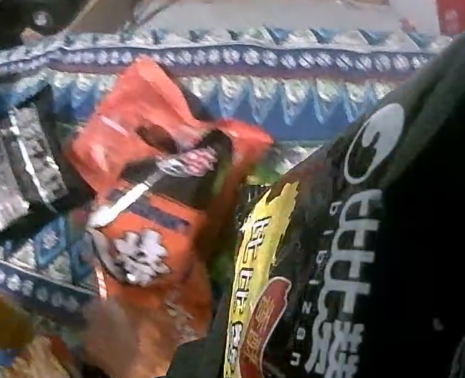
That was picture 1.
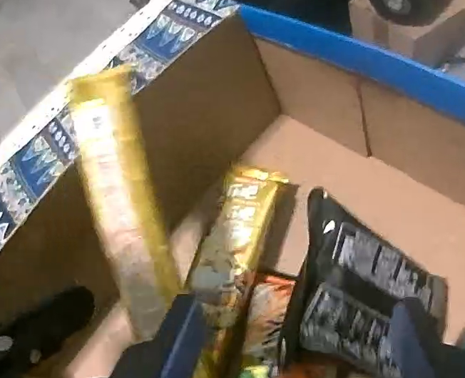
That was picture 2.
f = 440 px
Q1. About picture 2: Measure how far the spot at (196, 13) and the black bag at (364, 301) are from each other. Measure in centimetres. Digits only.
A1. 38.9

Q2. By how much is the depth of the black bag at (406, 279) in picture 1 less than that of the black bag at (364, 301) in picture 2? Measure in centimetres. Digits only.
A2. 13.8

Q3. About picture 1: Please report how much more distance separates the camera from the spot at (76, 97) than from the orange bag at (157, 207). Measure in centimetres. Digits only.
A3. 16.2

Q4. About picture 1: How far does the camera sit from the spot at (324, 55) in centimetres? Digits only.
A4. 30.6

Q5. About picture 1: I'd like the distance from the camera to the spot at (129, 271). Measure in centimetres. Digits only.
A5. 21.6

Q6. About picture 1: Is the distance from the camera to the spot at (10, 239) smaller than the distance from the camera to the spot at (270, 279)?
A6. Nope

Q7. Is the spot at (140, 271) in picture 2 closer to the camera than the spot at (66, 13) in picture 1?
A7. Yep

